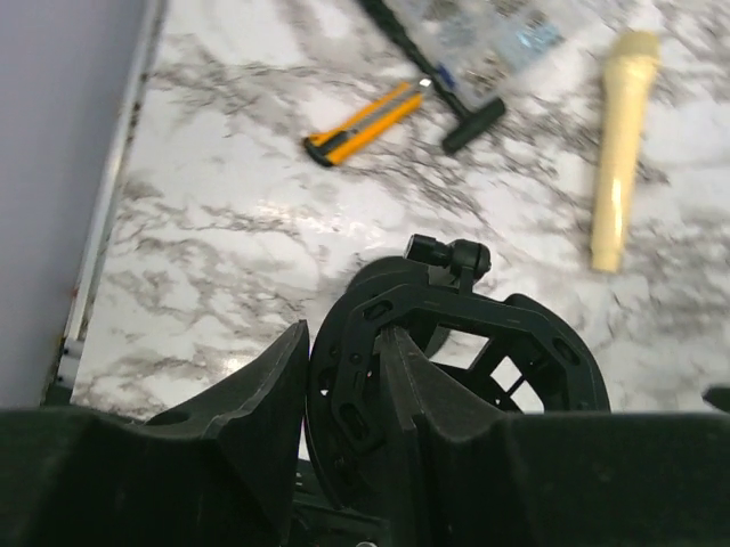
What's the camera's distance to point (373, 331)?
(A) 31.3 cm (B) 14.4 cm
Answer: B
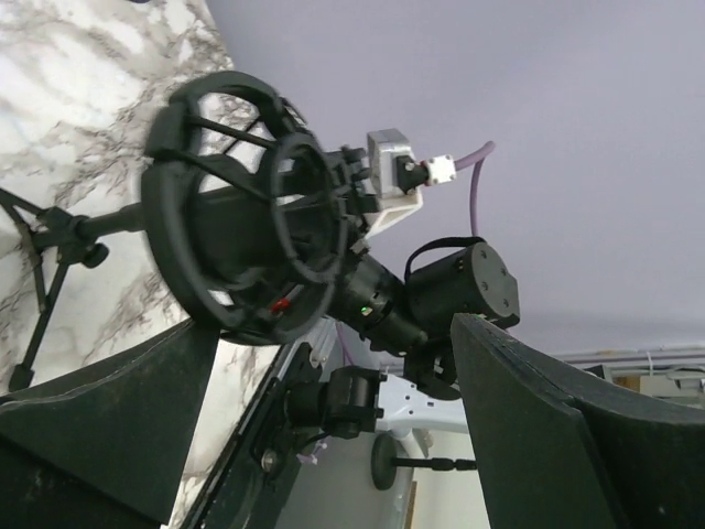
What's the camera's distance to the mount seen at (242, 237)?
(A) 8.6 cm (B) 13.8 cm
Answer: B
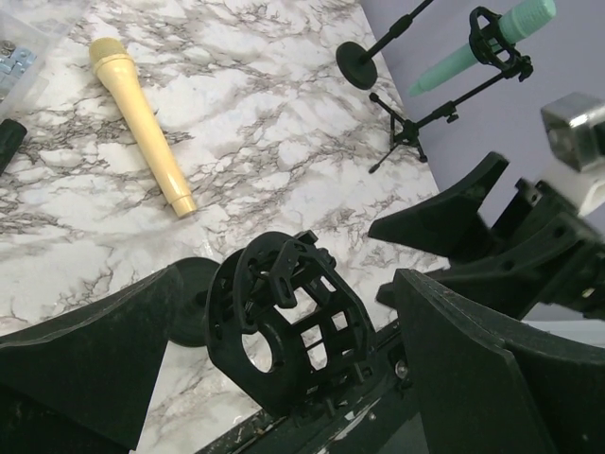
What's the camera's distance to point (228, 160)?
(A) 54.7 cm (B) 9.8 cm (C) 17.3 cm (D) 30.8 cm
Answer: A
